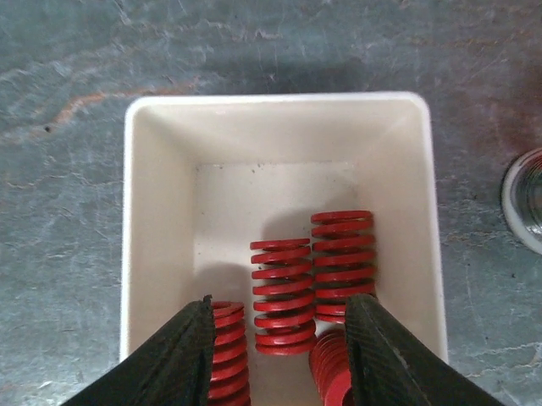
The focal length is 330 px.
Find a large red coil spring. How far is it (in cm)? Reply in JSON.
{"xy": [286, 321], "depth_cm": 14.4}
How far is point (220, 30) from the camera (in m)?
0.20
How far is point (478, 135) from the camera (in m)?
0.19
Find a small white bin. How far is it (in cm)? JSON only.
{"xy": [226, 172], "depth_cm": 18.1}
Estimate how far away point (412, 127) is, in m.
0.12
